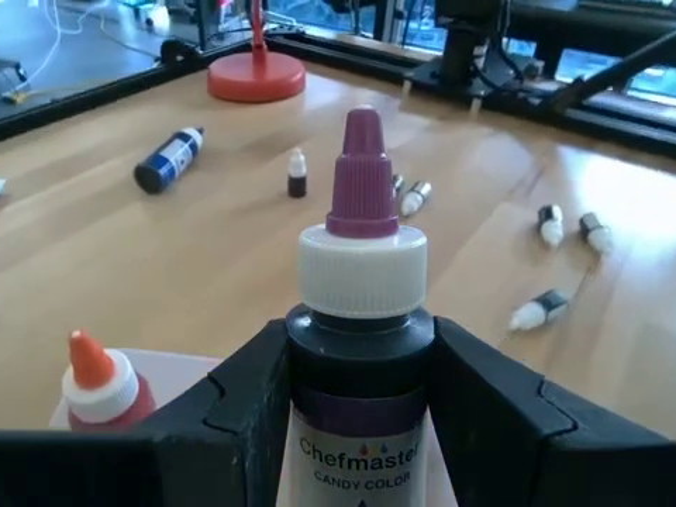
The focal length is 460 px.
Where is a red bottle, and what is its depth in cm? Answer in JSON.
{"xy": [107, 393], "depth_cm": 18.1}
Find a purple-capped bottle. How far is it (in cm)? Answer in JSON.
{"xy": [361, 326], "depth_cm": 9.2}
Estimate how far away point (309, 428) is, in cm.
9.4
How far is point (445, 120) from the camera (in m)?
0.60
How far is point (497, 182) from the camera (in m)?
0.48
